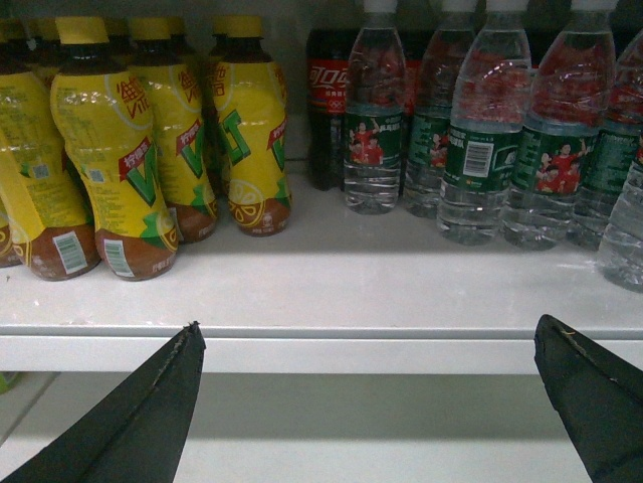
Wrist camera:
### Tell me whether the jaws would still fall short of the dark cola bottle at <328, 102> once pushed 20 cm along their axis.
yes

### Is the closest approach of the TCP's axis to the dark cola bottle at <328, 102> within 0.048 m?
yes

